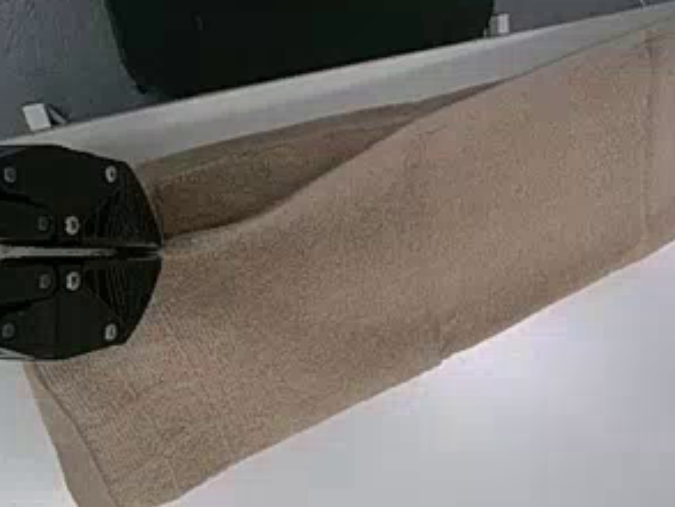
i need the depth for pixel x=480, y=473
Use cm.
Pixel x=480, y=473 has a depth from the camera of 40.3 cm.
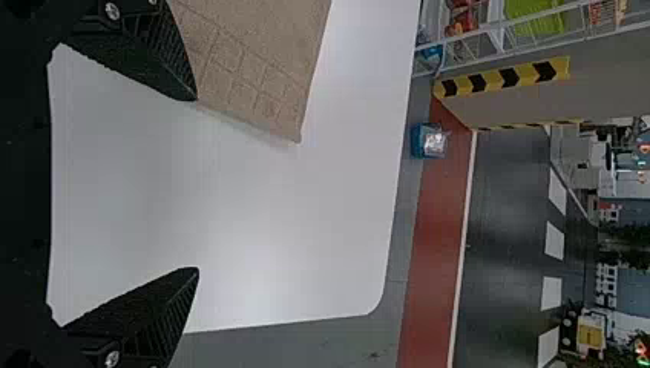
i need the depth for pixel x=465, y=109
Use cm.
Pixel x=465, y=109 has a depth from the camera of 251.4 cm.
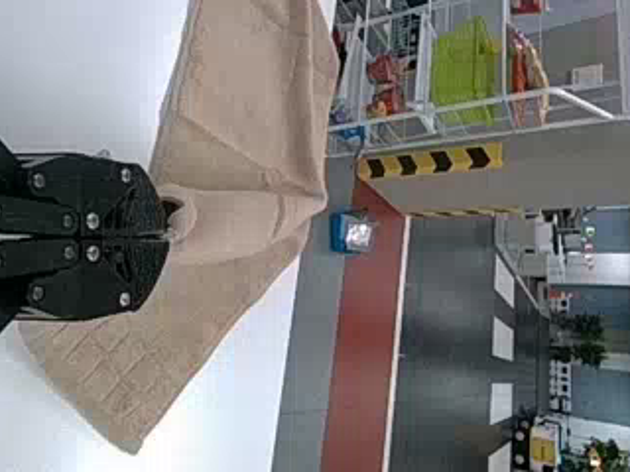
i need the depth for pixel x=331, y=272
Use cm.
Pixel x=331, y=272 has a depth from the camera of 225.9 cm.
